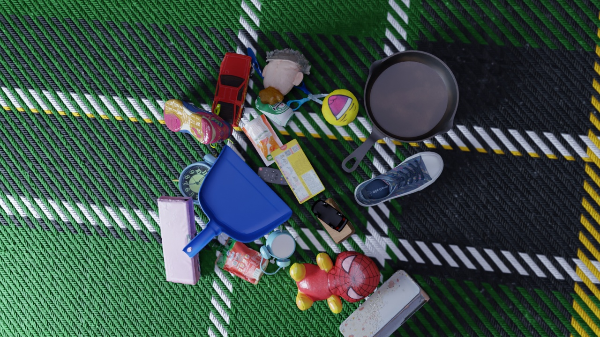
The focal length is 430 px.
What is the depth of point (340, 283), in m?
1.008
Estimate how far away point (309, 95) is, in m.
1.109
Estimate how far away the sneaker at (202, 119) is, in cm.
109.1
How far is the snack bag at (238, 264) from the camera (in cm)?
111.6
